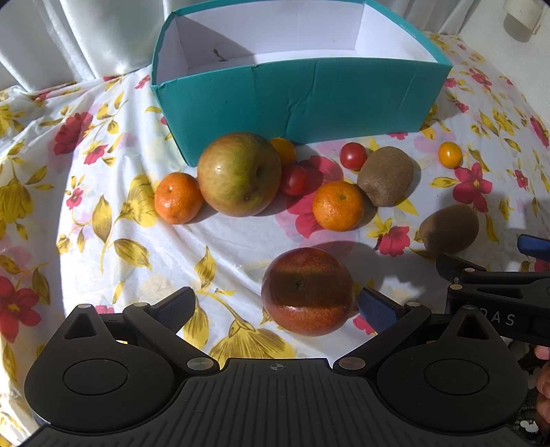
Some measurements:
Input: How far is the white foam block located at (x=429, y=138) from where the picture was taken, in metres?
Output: I can't find the white foam block in this picture.
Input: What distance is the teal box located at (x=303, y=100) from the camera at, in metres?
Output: Roughly 0.20 metres.
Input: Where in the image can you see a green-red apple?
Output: (x=239, y=174)
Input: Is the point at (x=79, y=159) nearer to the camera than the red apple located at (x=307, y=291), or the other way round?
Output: The closer one is the red apple located at (x=307, y=291).
